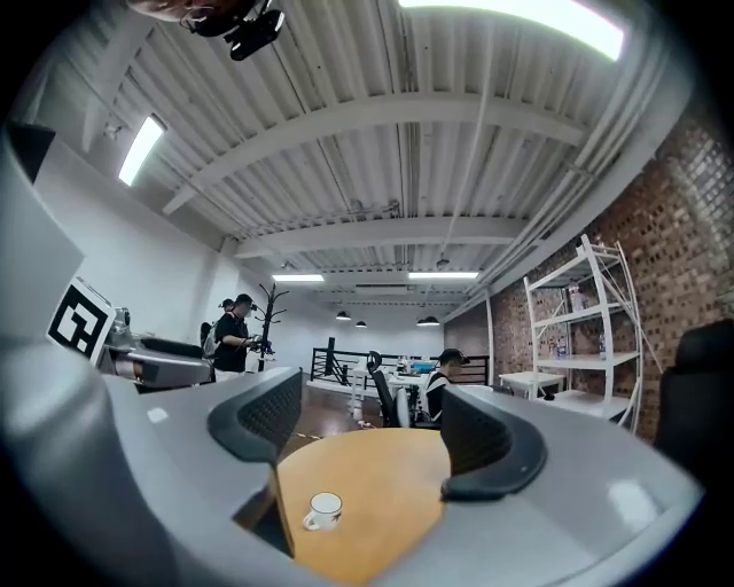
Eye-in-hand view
Q: Answer this for the image: the point at x=325, y=265 closer to the camera than the point at x=508, y=157? (Y/N)
A: N.
Q: Answer this for the image: the point at x=260, y=214 closer to the camera than the point at x=276, y=239? (Y/N)
A: Y.
Q: Answer this for the image: the point at x=314, y=382 closer to the camera than the point at x=521, y=362? (Y/N)
A: N.
